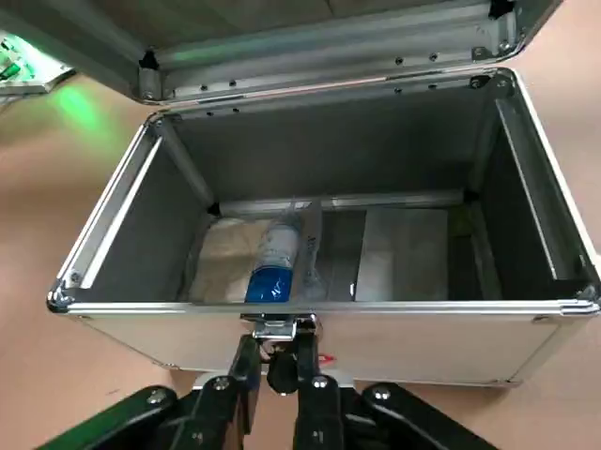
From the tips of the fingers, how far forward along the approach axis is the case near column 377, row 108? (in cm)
about 10.6 cm

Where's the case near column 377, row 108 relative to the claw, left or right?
right

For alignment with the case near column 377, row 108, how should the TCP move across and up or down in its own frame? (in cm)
right 5.9 cm; up 12.4 cm

